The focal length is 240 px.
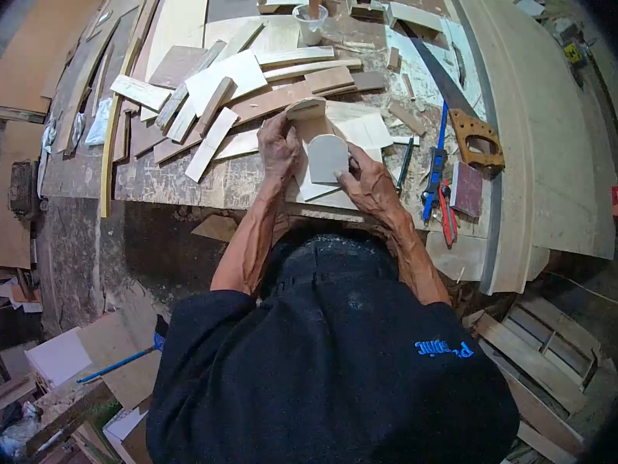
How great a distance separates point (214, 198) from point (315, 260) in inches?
9.57

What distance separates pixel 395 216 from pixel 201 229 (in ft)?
4.211

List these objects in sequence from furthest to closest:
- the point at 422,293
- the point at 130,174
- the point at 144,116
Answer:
the point at 130,174 → the point at 144,116 → the point at 422,293

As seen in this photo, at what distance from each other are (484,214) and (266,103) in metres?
0.544

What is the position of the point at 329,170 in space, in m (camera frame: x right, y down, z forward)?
(0.038, -0.113, 0.426)

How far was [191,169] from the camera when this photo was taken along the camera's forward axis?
0.442 m

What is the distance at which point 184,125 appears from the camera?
418 mm

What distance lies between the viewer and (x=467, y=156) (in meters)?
0.422

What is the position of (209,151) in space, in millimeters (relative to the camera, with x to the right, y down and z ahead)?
(-201, -163, 431)

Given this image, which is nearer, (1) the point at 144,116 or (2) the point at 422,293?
(2) the point at 422,293

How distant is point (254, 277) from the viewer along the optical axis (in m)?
0.354

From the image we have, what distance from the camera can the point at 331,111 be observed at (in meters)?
0.423

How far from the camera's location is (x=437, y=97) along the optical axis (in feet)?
1.422

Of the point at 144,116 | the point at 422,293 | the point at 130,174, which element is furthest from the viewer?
the point at 130,174

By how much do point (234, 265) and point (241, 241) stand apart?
4.0cm

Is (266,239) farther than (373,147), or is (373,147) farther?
(373,147)

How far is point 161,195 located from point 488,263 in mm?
778

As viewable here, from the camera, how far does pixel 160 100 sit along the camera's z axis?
398mm

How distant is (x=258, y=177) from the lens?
0.451 m

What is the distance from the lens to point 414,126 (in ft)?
1.433

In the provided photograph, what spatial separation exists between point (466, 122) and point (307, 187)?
403 mm

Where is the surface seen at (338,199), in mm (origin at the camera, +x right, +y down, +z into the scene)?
(55, -59, 431)

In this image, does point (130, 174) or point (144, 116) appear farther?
point (130, 174)
